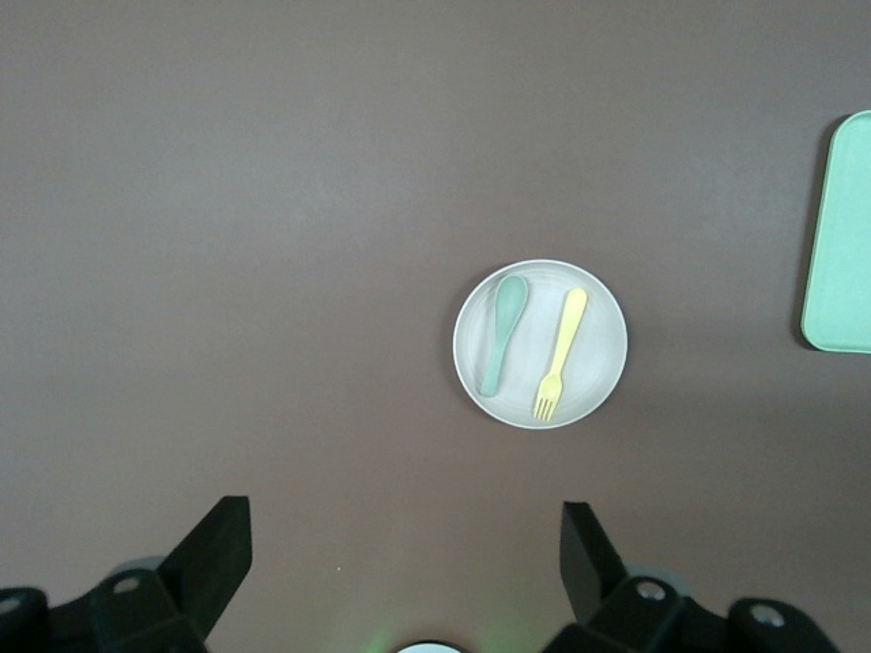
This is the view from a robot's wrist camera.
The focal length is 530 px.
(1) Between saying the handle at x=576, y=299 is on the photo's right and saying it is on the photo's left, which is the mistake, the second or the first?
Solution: the second
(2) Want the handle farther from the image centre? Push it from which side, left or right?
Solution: left
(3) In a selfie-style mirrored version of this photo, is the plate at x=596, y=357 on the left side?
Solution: yes
